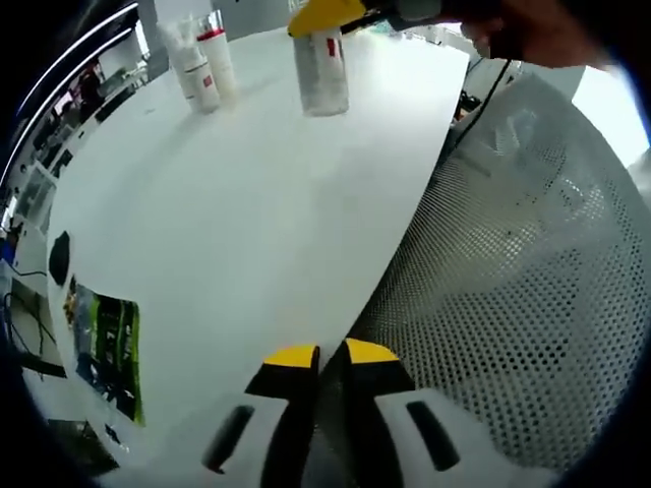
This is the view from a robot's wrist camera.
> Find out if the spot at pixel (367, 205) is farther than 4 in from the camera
yes
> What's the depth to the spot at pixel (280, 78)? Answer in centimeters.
29.5 cm
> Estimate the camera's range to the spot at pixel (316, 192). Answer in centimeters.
17.5 cm
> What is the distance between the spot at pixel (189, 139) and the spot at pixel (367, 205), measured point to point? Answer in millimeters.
248 mm
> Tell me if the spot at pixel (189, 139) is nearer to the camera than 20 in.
yes
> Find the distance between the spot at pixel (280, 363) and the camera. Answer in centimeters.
8.9 cm
